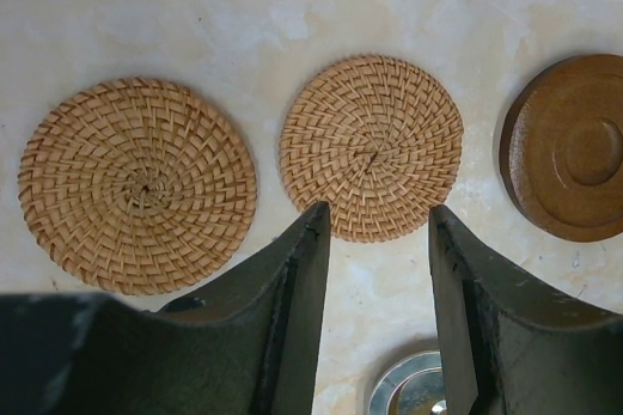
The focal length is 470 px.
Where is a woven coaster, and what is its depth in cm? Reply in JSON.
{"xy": [138, 179], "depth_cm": 22.6}
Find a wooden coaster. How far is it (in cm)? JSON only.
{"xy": [590, 138], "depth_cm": 26.9}
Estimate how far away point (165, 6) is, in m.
0.22
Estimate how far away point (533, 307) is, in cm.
7.1
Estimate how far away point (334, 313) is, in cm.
26.3
